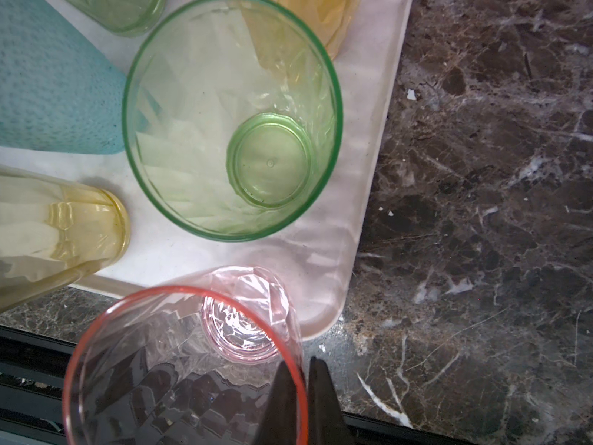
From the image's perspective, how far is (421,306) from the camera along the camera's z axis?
18.5cm

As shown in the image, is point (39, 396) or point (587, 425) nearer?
point (587, 425)

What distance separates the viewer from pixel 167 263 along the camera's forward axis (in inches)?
7.64

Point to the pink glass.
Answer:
[185, 366]

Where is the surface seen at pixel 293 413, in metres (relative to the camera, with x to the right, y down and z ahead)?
(-0.001, 0.049, 0.068)

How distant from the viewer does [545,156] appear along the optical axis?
0.174 meters

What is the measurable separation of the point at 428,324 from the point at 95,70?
0.868 ft

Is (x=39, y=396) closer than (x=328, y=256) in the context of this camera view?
No

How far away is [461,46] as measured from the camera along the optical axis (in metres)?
0.174

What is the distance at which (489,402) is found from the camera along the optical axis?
186 mm

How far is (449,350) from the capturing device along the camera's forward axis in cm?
18.6

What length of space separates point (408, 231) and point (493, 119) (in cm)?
9.2

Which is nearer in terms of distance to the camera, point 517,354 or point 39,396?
point 517,354

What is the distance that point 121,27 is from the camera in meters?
0.175

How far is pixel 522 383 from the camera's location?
0.602ft

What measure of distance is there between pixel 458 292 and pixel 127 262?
0.254 m

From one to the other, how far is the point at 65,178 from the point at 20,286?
0.107m

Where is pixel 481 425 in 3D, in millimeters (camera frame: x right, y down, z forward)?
(143, 146, 187)
